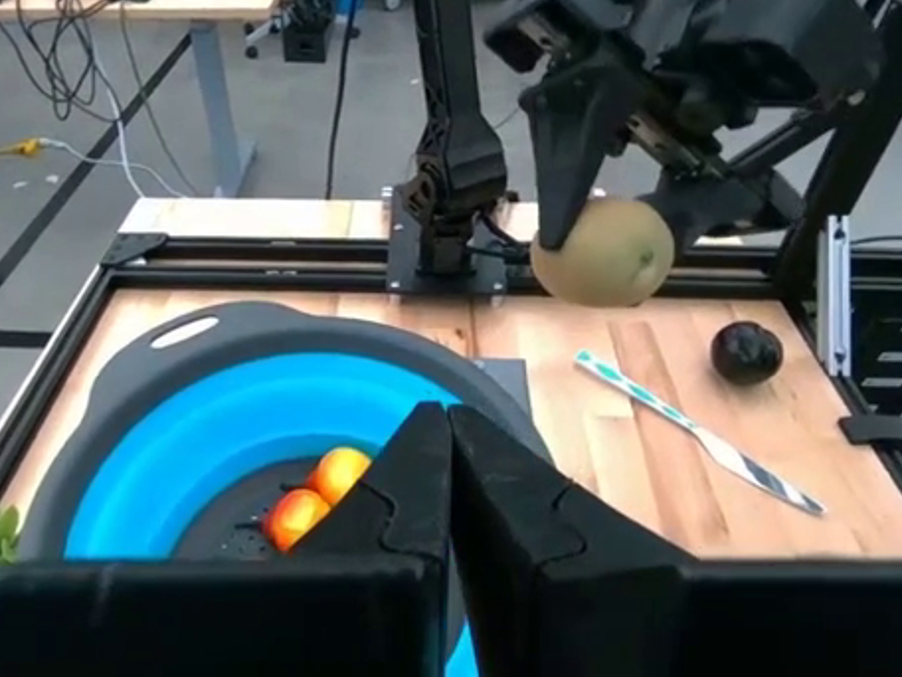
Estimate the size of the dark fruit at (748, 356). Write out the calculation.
Physical size ≈ 5.7 cm
Edge pixels: (722, 330), (770, 378)
Size in pixels = √((770 - 722)² + (378 - 330)²) = 68 px
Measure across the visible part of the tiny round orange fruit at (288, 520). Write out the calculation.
Physical size ≈ 3.0 cm
Edge pixels: (270, 539), (317, 493)
Size in pixels = √((317 - 270)² + (539 - 493)²) = 66 px
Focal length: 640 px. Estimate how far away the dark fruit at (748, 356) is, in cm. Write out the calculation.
Depth = focal length · physical size / size in pixels = 640 · 5.7 / 68 = 53.6 cm
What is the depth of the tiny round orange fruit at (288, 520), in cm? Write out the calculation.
Depth = focal length · physical size / size in pixels = 640 · 3.0 / 66 = 29.1 cm
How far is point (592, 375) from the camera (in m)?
0.600
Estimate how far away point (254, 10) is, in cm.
169.2
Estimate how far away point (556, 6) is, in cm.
26.9
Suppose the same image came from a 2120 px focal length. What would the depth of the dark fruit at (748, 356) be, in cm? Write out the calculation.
Depth = focal length · physical size / size in pixels = 2120 · 5.7 / 68 = 177.7 cm
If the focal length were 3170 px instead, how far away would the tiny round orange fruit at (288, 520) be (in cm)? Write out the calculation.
Depth = focal length · physical size / size in pixels = 3170 · 3.0 / 66 = 144.1 cm
